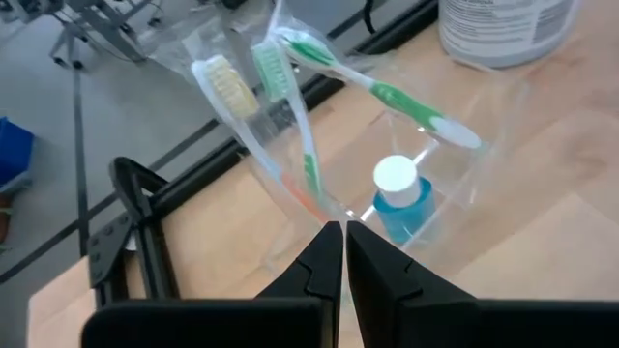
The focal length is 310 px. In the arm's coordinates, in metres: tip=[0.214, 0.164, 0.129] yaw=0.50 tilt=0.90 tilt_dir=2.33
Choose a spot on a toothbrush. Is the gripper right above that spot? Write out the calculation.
Toothbrush: at (308, 51)
Going straight down, the gripper lands at: (386, 292)
Error right in the image: about -0.011 m
Error up in the image: about 0.089 m
Image right, in the arm's axes = (cos(yaw), sin(yaw)) = (cos(0.50), sin(0.50)) = (0.878, 0.479)
Image up, in the arm's axes = (-sin(yaw), cos(yaw)) = (-0.479, 0.878)
Move = error right * image right + error up * image up = -0.011 * (0.878, 0.479) + 0.089 * (-0.479, 0.878) = (-0.052, 0.073) m
Goal = tip + move = (0.214, 0.164) + (-0.052, 0.073) = (0.162, 0.237) m
Length of the move = sqrt((-0.052)^2 + 0.073^2) = 0.090 m
Lined up (within 0.02 m)? 0.090 >= 0.02, so no
